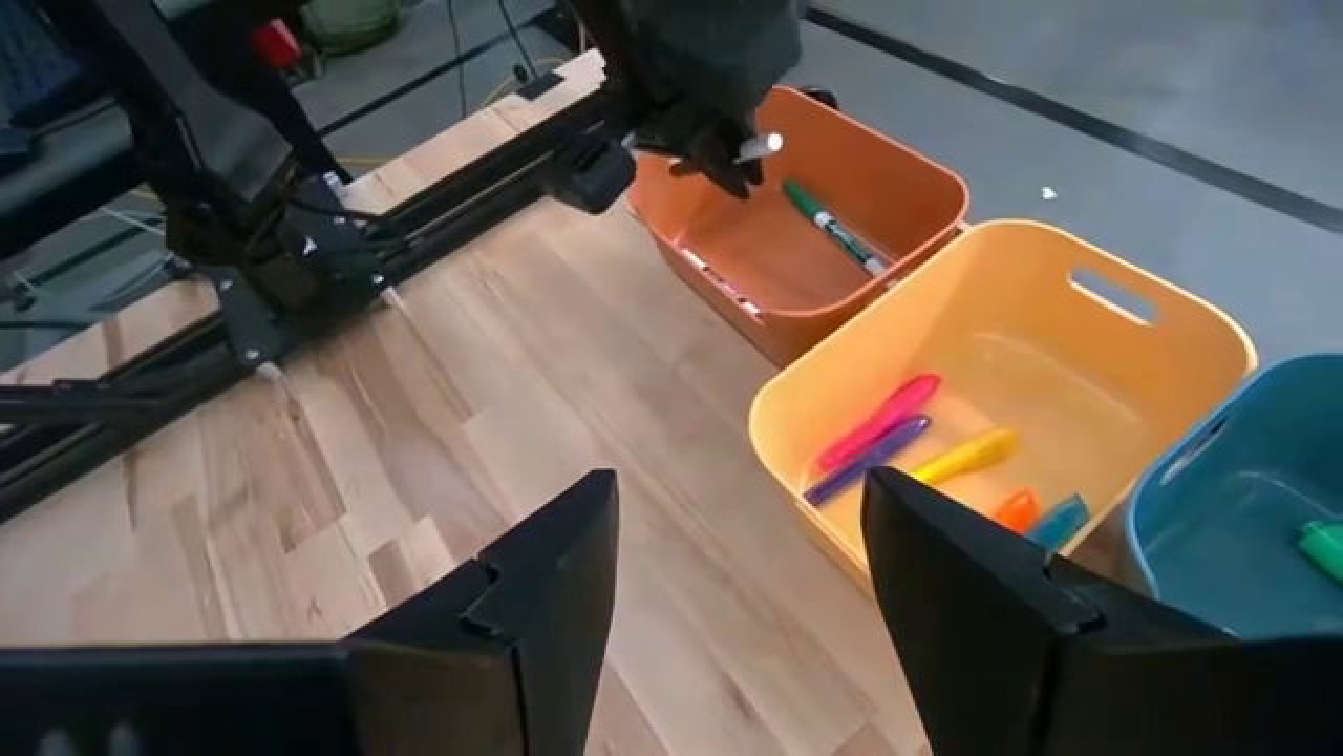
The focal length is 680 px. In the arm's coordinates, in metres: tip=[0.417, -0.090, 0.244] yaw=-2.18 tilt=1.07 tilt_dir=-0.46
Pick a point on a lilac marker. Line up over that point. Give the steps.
Lilac marker: at (911, 427)
Going straight down, the gripper lands: below the picture
Offset right in the picture ≈ 0.058 m
Offset up in the picture ≈ 0.166 m
Picture right, in the arm's axes = (cos(yaw), sin(yaw)) = (cos(-2.18), sin(-2.18)) = (-0.572, -0.820)
Picture up, in the arm's axes = (-sin(yaw), cos(yaw)) = (0.820, -0.572)
Move = offset right × picture right + offset up × picture up = 0.058 × (-0.572, -0.820) + 0.166 × (0.820, -0.572) = (0.103, -0.143) m
Target = tip + move = (0.417, -0.090) + (0.103, -0.143) = (0.520, -0.233) m
Distance to move = √(0.103² + (-0.143)²) = 0.176 m
Lined up already (within 0.02 m)? 0.176 ≥ 0.02, so no
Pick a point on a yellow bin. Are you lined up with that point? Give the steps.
Yellow bin: at (1094, 370)
Going straight down, the gripper lands: below the picture
Offset right in the picture ≈ 0.161 m
Offset up in the picture ≈ 0.188 m
Picture right, in the arm's axes = (cos(yaw), sin(yaw)) = (cos(-2.18), sin(-2.18)) = (-0.572, -0.820)
Picture up, in the arm's axes = (-sin(yaw), cos(yaw)) = (0.820, -0.572)
Move = offset right × picture right + offset up × picture up = 0.161 × (-0.572, -0.820) + 0.188 × (0.820, -0.572) = (0.062, -0.240) m
Target = tip + move = (0.417, -0.090) + (0.062, -0.240) = (0.479, -0.330) m
Distance to move = √(0.062² + (-0.240)²) = 0.248 m
Lined up (within 0.02 m)? 0.248 ≥ 0.02, so no
